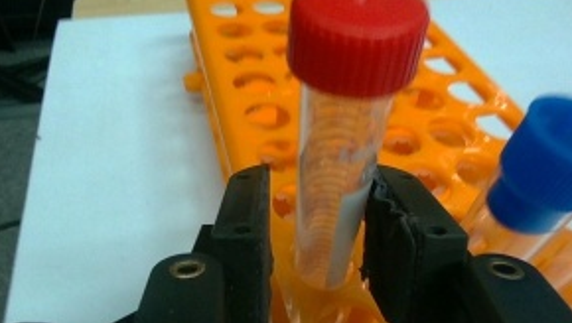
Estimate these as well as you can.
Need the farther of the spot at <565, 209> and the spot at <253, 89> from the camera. spot at <253, 89>
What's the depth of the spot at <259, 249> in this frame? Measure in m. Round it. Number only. 0.07
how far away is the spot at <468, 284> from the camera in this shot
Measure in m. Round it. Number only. 0.07
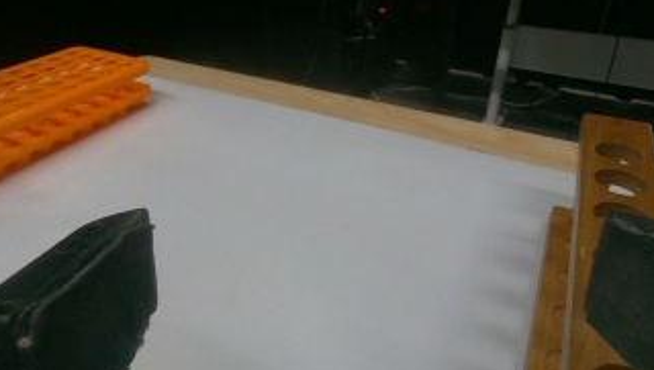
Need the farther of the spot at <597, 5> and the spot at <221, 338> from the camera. spot at <597, 5>
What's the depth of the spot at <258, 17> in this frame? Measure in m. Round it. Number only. 1.58
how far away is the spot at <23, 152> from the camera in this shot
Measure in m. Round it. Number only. 0.39
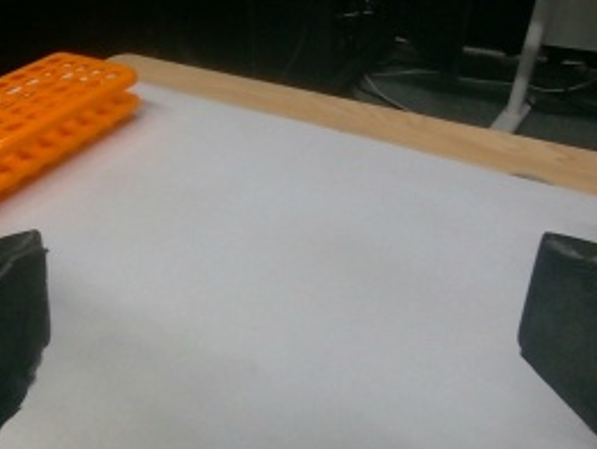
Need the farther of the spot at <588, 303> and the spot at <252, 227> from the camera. spot at <252, 227>
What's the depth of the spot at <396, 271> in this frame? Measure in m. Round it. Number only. 0.32
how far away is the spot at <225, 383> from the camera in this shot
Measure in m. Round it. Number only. 0.26
